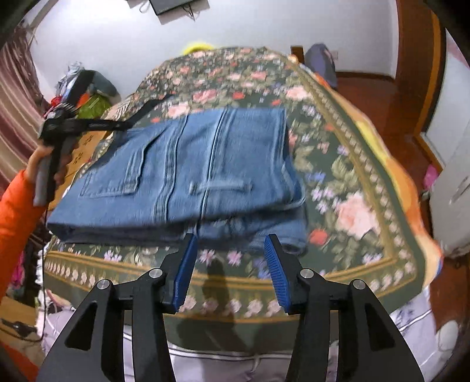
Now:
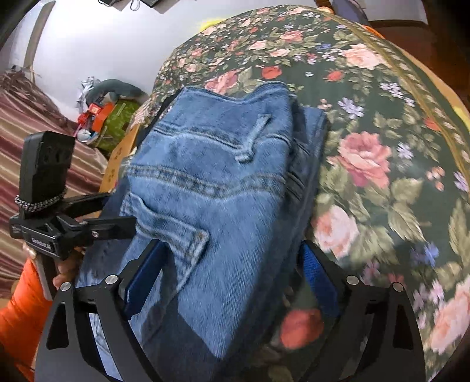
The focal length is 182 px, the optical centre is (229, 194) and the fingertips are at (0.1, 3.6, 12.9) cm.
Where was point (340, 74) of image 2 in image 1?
[279, 102]
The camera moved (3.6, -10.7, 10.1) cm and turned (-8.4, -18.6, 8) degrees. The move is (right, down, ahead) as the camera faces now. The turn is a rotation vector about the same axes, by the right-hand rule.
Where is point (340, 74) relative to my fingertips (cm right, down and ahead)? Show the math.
Match in image 1: (279, 102)
Lens distortion: too large to triangulate
Depth by eye ≈ 14.3 cm
Right of the camera ≈ 12.6 cm
Down from the camera ≈ -13.7 cm
Offset = (right, down, depth) - fingertips = (12.6, -13.7, 14.3) - (0.1, 3.6, 12.9) = (12.5, -17.3, 1.4) cm
Would the fingertips close on that exact spot? no
